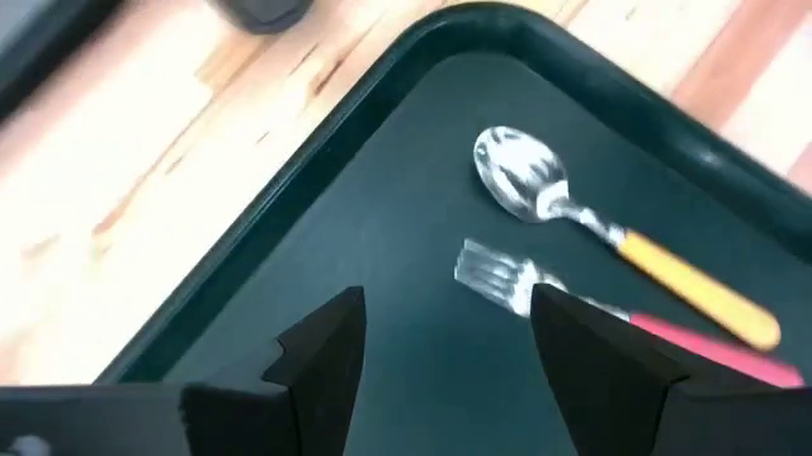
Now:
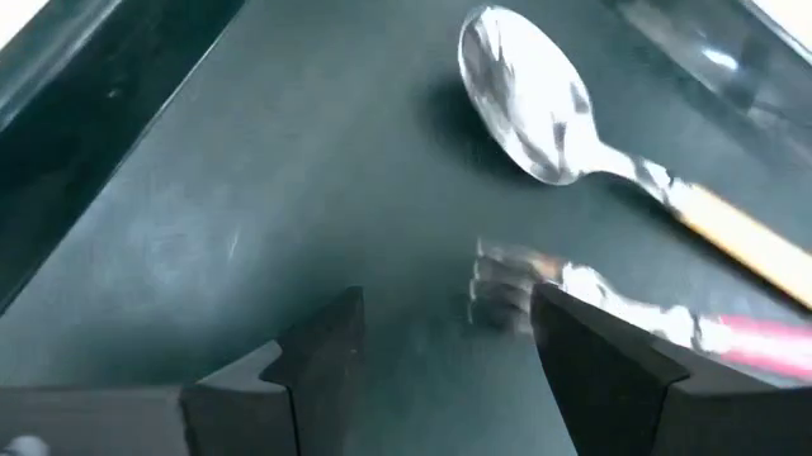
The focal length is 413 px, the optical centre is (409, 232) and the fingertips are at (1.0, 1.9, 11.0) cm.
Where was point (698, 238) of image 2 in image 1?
[629, 263]
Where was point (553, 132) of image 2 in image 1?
[528, 193]
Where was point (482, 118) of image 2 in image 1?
[483, 181]
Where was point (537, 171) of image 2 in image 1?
[517, 214]
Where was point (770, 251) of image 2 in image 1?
[681, 275]
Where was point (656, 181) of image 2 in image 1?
[596, 224]
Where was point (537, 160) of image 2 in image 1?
[517, 207]
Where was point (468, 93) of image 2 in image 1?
[477, 167]
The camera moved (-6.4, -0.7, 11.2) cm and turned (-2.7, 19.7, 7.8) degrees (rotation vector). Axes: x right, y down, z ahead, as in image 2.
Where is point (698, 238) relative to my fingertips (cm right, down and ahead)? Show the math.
Same point in image 1: (629, 263)
Lens distortion: small
Corrected for the turn = (629, 263) rotated by (2.7, -19.7, -7.8) degrees = (470, 223)
Shift in x = 470 − 698 = -228 px
Pixels from centre = 470 − 409 = 61 px
Depth = (focal length × move right − pixels from centre × move ahead) ÷ shift = (413 × (-6.4) − 61 × 11.2) ÷ (-228) = (-2643.2 − 683.2) ÷ (-228) = -3326.4 ÷ (-228) = 14.6 cm
Right of the camera = (x − centre x) × depth ÷ focal length = (698 − 409) × 14.6 ÷ 413 = 10.2 cm
Down from the camera = (y − centre y) × depth ÷ focal length = (238 − 232) × 14.6 ÷ 413 = 0.2 cm
From the fingertips = (right, down, depth) − fingertips = (10.2, 0.2, 14.6) − (1.0, 1.9, 11.0) = (9.2, -1.7, 3.6) cm
Between the fingers? no
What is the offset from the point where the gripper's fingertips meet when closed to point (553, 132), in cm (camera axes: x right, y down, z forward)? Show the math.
Same point in image 1: (528, 193)
Lens distortion: small
Corrected for the turn = (528, 193) rotated by (2.7, -19.7, -7.8) degrees = (376, 169)
Shift in x = 376 − 553 = -177 px
Pixels from centre = 376 − 409 = -33 px
Depth = (focal length × move right − pixels from centre × move ahead) ÷ shift = (413 × (-6.4) − (-33) × 11.2) ÷ (-177) = (-2643.2 − (-369.6)) ÷ (-177) = -2273.6 ÷ (-177) = 12.8 cm
Right of the camera = (x − centre x) × depth ÷ focal length = (553 − 409) × 12.8 ÷ 413 = 4.5 cm
Down from the camera = (y − centre y) × depth ÷ focal length = (132 − 232) × 12.8 ÷ 413 = -3.1 cm
From the fingertips = (right, down, depth) − fingertips = (4.5, -3.1, 12.8) − (1.0, 1.9, 11.0) = (3.5, -5.0, 1.8) cm
Between the fingers? no
